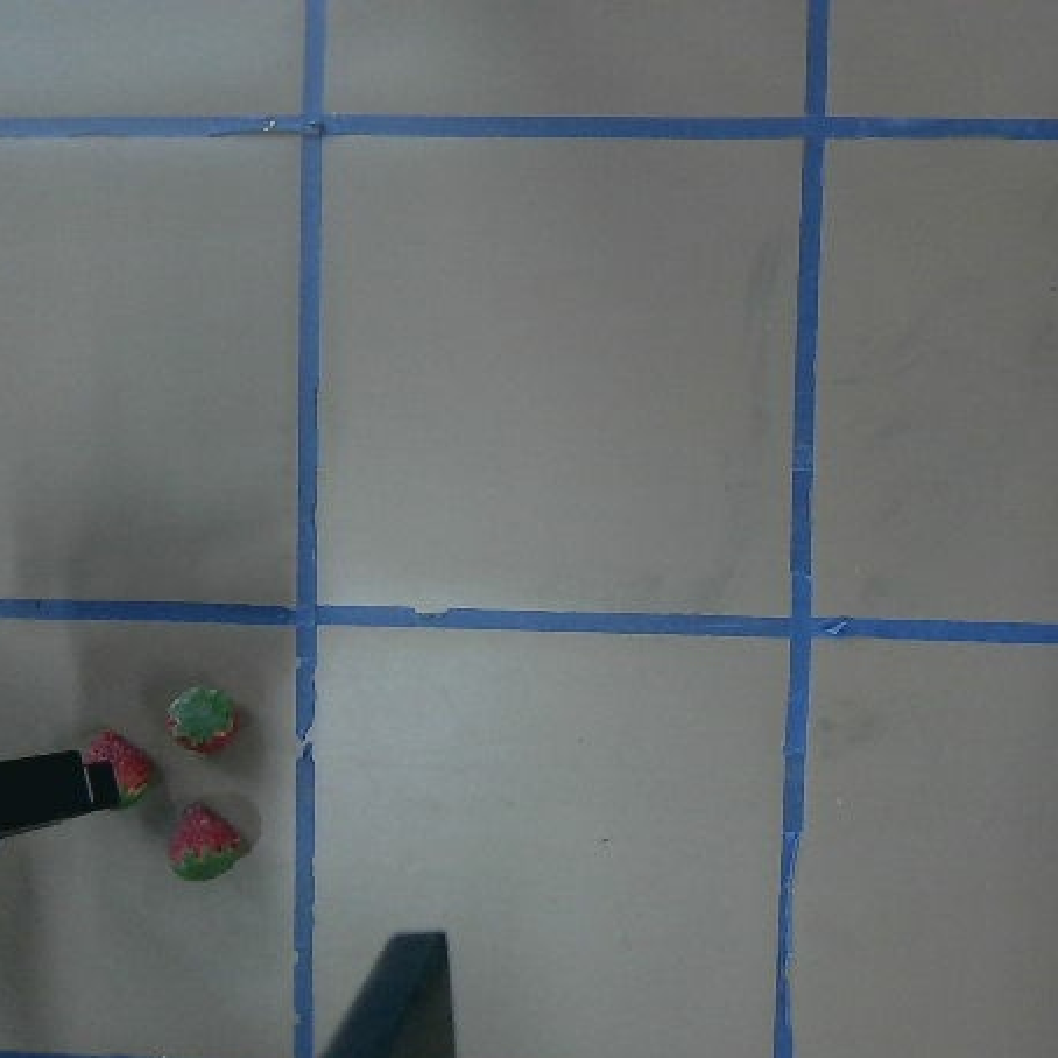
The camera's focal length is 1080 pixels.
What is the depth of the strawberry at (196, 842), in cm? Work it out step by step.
True span: about 3.1 cm
Edge pixels: (179, 825), (225, 871)
Span in the image = sqrt((225 - 179)^2 + (871 - 825)^2) = 65 px
Depth = focal length * true span / span in the image = 1080 * 3.1 / 65 = 51.5 cm
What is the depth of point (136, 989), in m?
0.55
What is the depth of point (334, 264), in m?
0.53
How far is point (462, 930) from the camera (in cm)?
54.4
